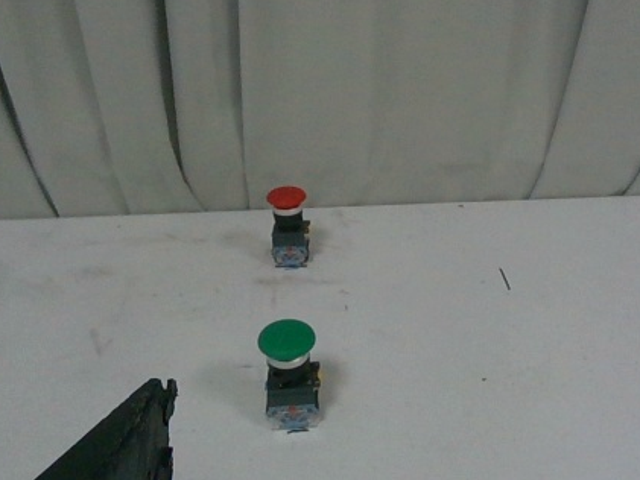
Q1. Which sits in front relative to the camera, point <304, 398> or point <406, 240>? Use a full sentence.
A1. Weighing point <304, 398> against point <406, 240> for camera distance, the nearer is point <304, 398>.

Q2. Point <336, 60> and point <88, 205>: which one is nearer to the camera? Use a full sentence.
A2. Out of point <336, 60> and point <88, 205>, closest to the camera is point <336, 60>.

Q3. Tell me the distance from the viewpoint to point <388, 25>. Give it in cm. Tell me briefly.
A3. The camera depth at point <388, 25> is 58.3 cm.

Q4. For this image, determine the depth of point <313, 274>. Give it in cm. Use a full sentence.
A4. Seen from the camera, point <313, 274> lies at a depth of 59.7 cm.

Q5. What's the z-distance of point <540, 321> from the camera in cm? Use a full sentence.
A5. Relative to the camera, point <540, 321> sits at a depth of 51.9 cm.

